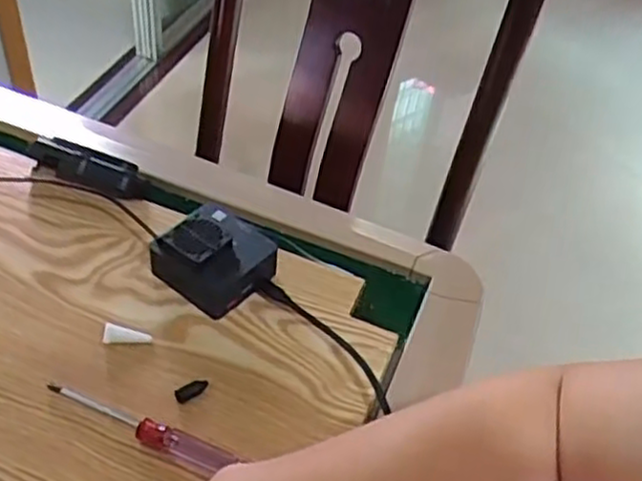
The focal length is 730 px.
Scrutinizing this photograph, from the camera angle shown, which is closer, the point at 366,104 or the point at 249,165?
the point at 366,104

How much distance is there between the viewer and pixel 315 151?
1110 mm

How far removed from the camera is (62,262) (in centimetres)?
58.6

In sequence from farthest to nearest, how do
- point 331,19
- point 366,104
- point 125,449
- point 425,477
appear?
point 366,104 > point 331,19 > point 125,449 > point 425,477

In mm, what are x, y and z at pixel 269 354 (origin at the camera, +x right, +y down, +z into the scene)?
(-38, 85, 545)

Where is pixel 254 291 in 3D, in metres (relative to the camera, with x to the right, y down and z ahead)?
(-0.052, 0.040, 0.573)

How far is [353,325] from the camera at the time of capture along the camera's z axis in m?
0.573

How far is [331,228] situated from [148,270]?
16.5 cm

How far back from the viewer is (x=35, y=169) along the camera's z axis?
65.1 centimetres

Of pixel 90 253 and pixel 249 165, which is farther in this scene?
pixel 249 165

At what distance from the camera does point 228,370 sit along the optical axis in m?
0.531

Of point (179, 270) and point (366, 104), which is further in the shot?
point (366, 104)

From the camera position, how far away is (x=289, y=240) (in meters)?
0.642

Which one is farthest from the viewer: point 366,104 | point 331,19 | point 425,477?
point 366,104

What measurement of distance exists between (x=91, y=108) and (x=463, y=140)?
3.655ft

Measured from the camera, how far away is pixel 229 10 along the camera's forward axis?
101.3 cm

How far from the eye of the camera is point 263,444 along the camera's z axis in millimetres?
494

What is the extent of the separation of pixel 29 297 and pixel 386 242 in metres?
0.299

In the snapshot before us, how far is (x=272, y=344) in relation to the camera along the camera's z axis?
0.554 metres

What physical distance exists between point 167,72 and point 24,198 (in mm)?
1576

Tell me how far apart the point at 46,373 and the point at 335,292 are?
0.227m

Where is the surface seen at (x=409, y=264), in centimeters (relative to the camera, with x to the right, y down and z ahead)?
(7.6, 2.1, 63.8)

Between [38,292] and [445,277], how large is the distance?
330mm
